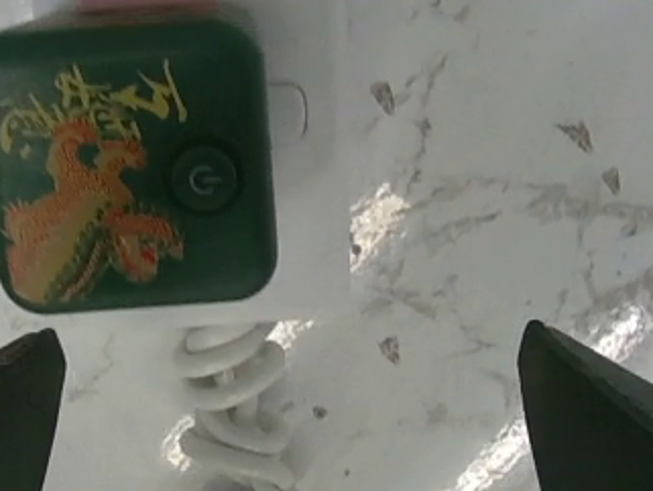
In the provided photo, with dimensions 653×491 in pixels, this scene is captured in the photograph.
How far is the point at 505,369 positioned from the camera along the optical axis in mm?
279

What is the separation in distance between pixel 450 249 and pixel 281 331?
0.061 metres

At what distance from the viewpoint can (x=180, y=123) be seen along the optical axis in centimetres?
14.8

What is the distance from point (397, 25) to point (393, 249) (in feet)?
0.229

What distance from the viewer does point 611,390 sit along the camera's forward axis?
4.36 inches

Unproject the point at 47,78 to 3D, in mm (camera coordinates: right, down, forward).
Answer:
(-50, -30, 142)

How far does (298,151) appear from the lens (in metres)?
0.241

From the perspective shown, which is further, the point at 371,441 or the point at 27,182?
the point at 371,441

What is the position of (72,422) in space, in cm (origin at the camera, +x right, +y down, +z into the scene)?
(-8.7, 6.0, 26.9)

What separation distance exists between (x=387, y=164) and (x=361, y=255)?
1.22 inches

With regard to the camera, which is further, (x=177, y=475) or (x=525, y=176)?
(x=177, y=475)

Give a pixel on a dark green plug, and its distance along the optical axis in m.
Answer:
[123, 161], 0.149 m

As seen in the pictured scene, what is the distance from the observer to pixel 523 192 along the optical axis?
25.6 centimetres

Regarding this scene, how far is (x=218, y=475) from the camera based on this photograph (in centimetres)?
28.2

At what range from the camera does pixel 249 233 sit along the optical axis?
15.7 cm

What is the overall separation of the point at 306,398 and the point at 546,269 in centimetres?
9.1

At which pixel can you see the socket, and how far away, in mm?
(298, 25), 225 mm

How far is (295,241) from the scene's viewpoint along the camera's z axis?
252 mm

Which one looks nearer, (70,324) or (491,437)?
(70,324)
